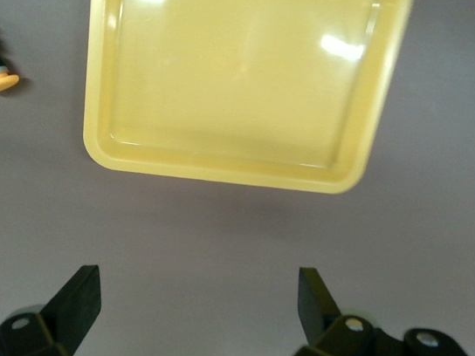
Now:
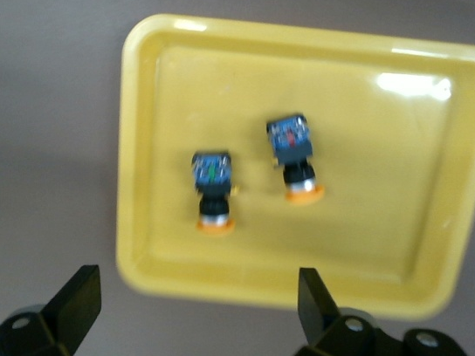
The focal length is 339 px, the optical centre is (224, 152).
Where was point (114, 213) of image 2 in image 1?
[80, 98]
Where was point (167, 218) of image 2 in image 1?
[129, 105]
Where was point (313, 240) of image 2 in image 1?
[257, 130]
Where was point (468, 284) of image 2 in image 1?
[376, 170]
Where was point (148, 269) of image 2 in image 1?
[111, 150]
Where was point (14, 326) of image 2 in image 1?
on the gripper
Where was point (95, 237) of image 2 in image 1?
[60, 122]
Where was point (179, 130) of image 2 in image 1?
[143, 21]
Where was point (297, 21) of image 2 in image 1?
out of view
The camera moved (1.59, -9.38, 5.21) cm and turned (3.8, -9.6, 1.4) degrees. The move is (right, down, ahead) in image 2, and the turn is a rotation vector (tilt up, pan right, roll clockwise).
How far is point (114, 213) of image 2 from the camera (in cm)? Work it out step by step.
Same point in image 1: (80, 98)
Lens distortion: small
Without the rotation = (80, 98) rotated by (-3.8, 9.6, -1.4) degrees = (143, 126)
Shift in y = 126 - 213 = -87 px
Pixels from centre = 126 - 152 = -26 px
Depth = (focal length * move down - pixels from centre * move ahead) / shift = (339 * (-9.38) - (-26) * 5.21) / (-87) = (-3179.82 - (-135.46)) / (-87) = -3044.36 / (-87) = 35.0 cm
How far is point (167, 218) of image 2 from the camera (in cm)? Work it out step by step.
Same point in image 1: (129, 105)
Lens distortion: small
Without the rotation = (129, 105) rotated by (-3.8, 9.6, -1.4) degrees = (188, 130)
Shift in y = 130 - 218 = -88 px
Pixels from centre = 130 - 152 = -22 px
Depth = (focal length * move down - pixels from centre * move ahead) / shift = (339 * (-9.38) - (-22) * 5.21) / (-88) = (-3179.82 - (-114.62)) / (-88) = -3065.2 / (-88) = 34.8 cm
